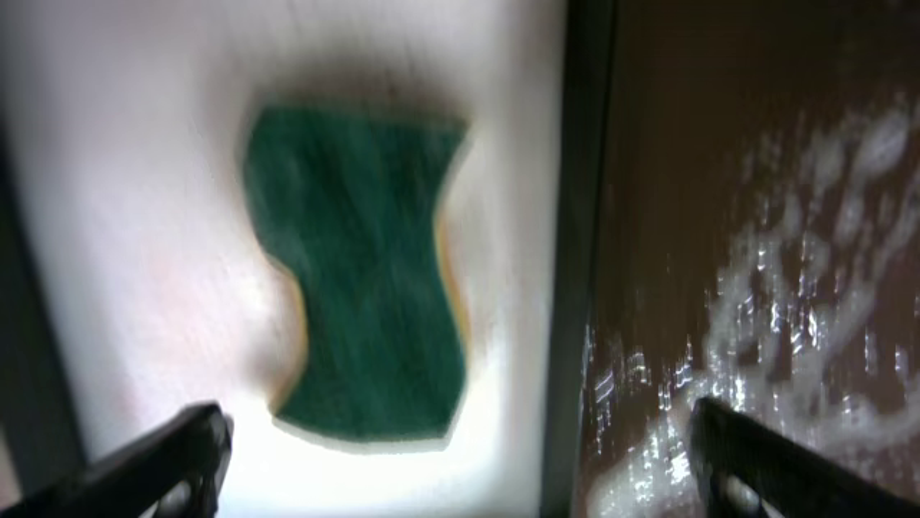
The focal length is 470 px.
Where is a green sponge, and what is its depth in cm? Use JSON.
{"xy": [347, 167], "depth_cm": 13.9}
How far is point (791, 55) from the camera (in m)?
0.177
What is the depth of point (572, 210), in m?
0.169
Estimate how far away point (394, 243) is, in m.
0.148
